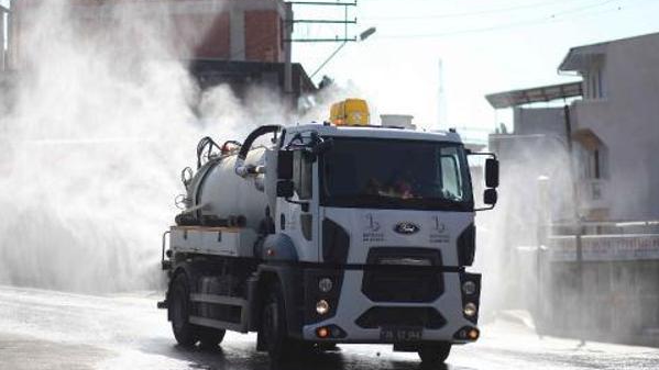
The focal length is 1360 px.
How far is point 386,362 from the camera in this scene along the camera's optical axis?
59.7 ft

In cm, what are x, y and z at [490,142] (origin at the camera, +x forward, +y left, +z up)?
(6834, -808, 216)

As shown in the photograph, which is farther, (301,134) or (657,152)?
(657,152)

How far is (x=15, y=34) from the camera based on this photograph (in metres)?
74.6

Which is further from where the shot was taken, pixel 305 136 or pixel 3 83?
pixel 3 83

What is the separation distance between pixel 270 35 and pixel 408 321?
58074mm

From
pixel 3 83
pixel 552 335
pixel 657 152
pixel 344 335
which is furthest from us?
pixel 3 83

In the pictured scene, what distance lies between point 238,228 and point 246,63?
47346 millimetres

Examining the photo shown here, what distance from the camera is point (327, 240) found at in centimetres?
1591

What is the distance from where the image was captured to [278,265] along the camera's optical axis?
16.5m

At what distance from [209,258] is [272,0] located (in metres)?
54.5

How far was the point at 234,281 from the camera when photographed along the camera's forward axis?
18259 mm

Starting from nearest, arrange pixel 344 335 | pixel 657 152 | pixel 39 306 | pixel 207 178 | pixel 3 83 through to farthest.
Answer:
1. pixel 344 335
2. pixel 207 178
3. pixel 39 306
4. pixel 657 152
5. pixel 3 83

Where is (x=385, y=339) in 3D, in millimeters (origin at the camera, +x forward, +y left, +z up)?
(15985, -661, -1828)

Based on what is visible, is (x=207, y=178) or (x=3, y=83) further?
(x=3, y=83)

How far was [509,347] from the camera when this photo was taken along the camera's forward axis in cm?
2258

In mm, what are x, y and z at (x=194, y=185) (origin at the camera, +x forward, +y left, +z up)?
(21811, 2180, 0)

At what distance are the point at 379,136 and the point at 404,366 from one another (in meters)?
3.17

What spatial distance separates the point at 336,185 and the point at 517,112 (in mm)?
59082

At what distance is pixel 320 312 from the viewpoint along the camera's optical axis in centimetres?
1586

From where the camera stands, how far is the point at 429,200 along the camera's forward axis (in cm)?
1635

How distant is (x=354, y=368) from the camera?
17111 millimetres

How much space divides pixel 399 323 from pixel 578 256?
20.0m
